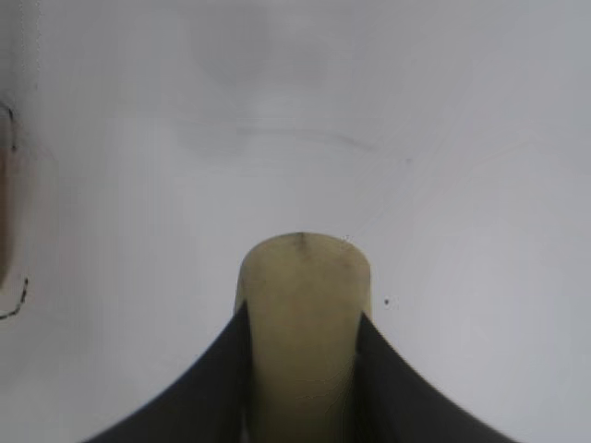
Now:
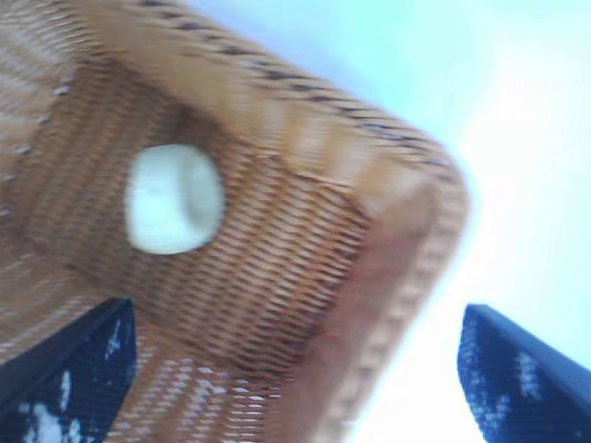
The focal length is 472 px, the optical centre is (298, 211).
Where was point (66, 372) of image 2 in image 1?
on the gripper
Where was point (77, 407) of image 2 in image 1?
on the gripper
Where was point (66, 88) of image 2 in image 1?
out of view
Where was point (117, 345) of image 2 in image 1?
on the gripper
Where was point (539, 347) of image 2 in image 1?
on the gripper
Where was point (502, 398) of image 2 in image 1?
on the gripper
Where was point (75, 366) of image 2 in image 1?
on the gripper
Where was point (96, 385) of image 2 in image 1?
on the gripper
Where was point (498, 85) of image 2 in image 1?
out of view
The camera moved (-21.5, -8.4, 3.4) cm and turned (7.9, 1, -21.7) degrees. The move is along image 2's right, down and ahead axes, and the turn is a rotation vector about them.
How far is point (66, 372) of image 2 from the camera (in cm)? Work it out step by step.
In image 1: it moves with the camera, so can't triangulate
Depth by eye ≈ 8.8 cm
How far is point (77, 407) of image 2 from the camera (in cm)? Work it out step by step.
In image 1: it moves with the camera, so can't triangulate
Depth by eye ≈ 9.3 cm
